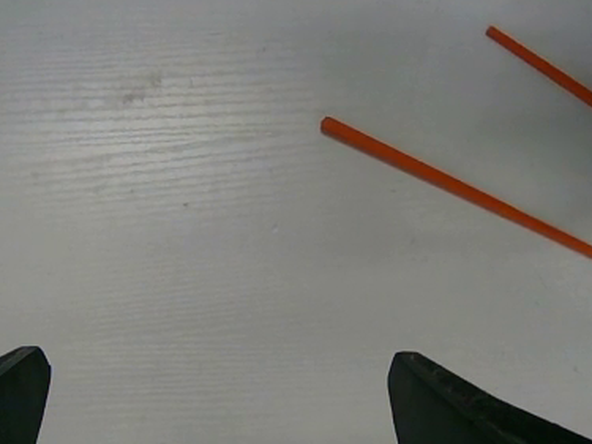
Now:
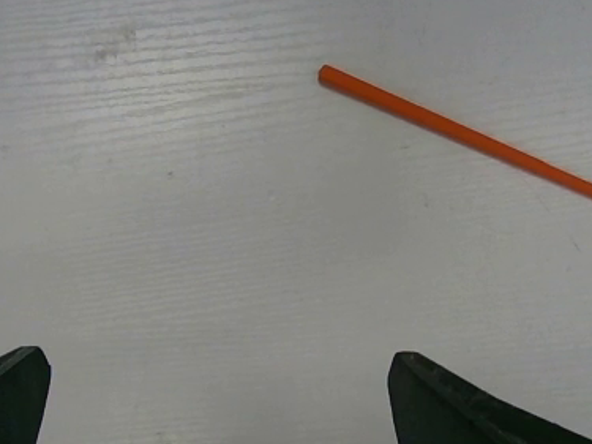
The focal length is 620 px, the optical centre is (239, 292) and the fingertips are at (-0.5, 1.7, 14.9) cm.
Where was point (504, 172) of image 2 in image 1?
[481, 216]
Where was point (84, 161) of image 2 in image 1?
[108, 190]
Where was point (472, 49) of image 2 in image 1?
[454, 109]
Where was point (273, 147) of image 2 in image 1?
[279, 185]
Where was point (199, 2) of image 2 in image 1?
[219, 58]
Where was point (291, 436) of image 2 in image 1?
out of view
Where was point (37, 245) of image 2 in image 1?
[58, 265]
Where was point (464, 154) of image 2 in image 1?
[446, 198]
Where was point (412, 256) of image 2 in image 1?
[400, 287]
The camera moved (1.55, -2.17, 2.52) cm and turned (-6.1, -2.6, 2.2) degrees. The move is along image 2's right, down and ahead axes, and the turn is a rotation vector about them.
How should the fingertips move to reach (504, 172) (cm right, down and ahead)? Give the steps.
Same point in image 1: (481, 216)
Lens distortion: small
With the camera's turn undone = (481, 216) rotated by (6.1, 2.6, -2.2) degrees = (515, 135)
Shift in y = 135 - 172 = -37 px
Pixels from centre = 135 - 292 = -157 px
Depth = (focal length * move down - pixels from centre * move ahead) / shift = (620 * (-2.17) - (-157) * 2.52) / (-37) = (-1345.4 - (-395.64)) / (-37) = -949.76 / (-37) = 25.7 cm
Right of the camera ≈ 11.2 cm
Down from the camera ≈ -5.1 cm
From the fingertips = (right, down, depth) - fingertips = (11.2, -5.1, 25.7) - (-0.5, 1.7, 14.9) = (11.7, -6.8, 10.8) cm
Between the fingers? no
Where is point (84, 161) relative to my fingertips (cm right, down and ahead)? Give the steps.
Same point in image 1: (108, 190)
Lens distortion: small
With the camera's turn undone = (108, 190) rotated by (6.1, 2.6, -2.2) degrees = (129, 127)
Shift in x = 129 - 84 = 45 px
Pixels from centre = 129 - 239 = -110 px
Depth = (focal length * move right - pixels from centre * move ahead) / shift = (620 * 1.55 - (-110) * 2.52) / 45 = (961 - (-277.2)) / 45 = 1238.2 / 45 = 27.5 cm
Right of the camera = (x - centre x) * depth / focal length = (84 - 239) * 27.5 / 620 = -6.9 cm
Down from the camera = (y - centre y) * depth / focal length = (161 - 292) * 27.5 / 620 = -5.8 cm
From the fingertips = (right, down, depth) - fingertips = (-6.9, -5.8, 27.5) - (-0.5, 1.7, 14.9) = (-6.4, -7.5, 12.6) cm
Between the fingers? no
